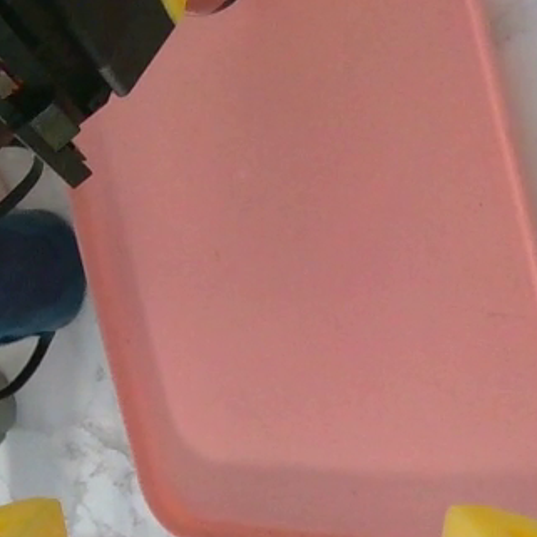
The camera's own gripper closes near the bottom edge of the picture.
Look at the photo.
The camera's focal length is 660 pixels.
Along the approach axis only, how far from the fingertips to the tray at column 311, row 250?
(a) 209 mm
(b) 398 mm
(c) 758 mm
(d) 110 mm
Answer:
a
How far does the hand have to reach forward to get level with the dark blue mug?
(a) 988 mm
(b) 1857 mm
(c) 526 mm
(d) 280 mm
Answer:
d
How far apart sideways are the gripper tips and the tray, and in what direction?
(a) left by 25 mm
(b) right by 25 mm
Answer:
b
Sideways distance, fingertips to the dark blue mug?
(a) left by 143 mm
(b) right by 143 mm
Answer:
a
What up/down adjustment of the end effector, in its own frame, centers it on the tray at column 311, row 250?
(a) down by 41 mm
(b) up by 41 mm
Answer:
a
